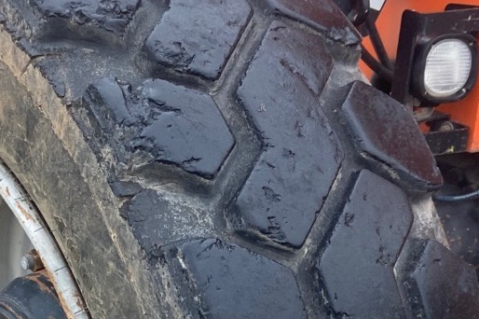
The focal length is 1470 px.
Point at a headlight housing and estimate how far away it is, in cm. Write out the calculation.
Location: (439, 54)
Endpoints: (404, 101), (470, 7)
Apparent span = sqrt((470 - 404)^2 + (101 - 7)^2) = 115 px
Physical span ≈ 17.0 cm
Depth = focal length * physical span / apparent span = 1470 * 17.0 / 115 = 217.3 cm
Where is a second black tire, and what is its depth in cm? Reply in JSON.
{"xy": [192, 312], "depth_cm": 182.2}
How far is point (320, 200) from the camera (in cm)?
187.5
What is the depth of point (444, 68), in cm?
220.3
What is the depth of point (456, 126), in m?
2.26
